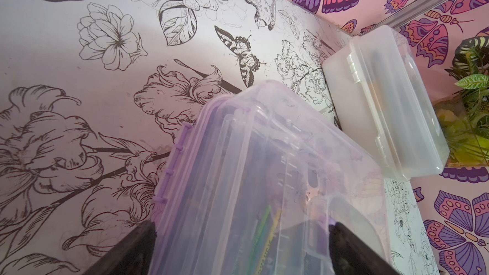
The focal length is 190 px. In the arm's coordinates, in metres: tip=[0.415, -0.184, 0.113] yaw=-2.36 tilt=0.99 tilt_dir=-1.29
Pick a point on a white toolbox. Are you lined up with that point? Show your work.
White toolbox: pixel (389, 102)
Spot straight below the gripper: (178, 218)
Gap right in the image ≈ 0.323 m
Gap up in the image ≈ 0.165 m
Image right, in the arm's axes = (cos(yaw), sin(yaw)) = (cos(-2.36), sin(-2.36)) = (-0.710, -0.704)
Image up, in the arm's axes = (-sin(yaw), cos(yaw)) = (0.704, -0.710)
Move = gap right · image right + gap up · image up = 0.323 · (-0.710, -0.704) + 0.165 · (0.704, -0.710) = (-0.113, -0.345) m
Target = tip + move = (0.415, -0.184) + (-0.113, -0.345) = (0.302, -0.529) m
Length of the move = √((-0.113)² + (-0.345)²) = 0.363 m
Lined up (within 0.02 m)? 0.363 ≥ 0.02, so no
